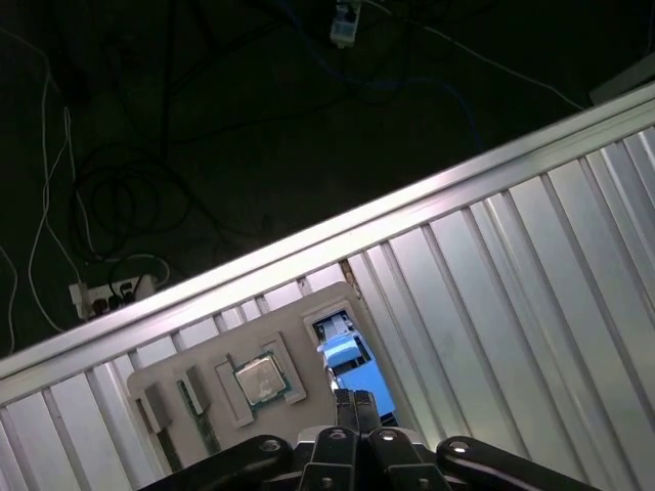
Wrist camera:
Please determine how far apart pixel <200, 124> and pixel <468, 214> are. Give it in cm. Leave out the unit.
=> 101.3
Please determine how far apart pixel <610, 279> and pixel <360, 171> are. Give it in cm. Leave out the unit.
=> 88.0
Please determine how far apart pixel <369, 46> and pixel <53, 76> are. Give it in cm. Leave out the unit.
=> 93.6
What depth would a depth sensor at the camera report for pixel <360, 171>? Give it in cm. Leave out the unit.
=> 118.8
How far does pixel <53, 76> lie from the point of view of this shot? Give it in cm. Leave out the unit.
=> 117.5
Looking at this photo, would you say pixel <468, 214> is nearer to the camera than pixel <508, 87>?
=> Yes
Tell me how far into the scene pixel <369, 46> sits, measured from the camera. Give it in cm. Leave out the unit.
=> 120.1
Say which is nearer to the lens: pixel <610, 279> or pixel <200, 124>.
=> pixel <610, 279>
